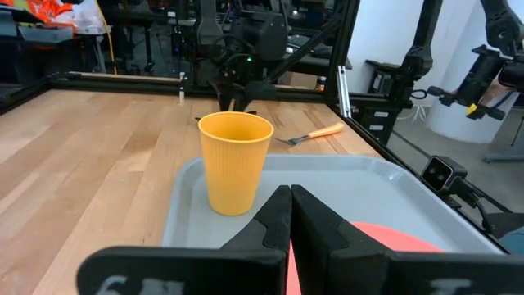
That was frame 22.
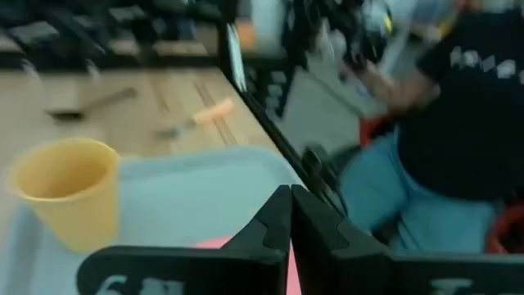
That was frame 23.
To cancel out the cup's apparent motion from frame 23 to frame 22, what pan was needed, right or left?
right
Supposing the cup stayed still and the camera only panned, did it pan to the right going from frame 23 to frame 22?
no
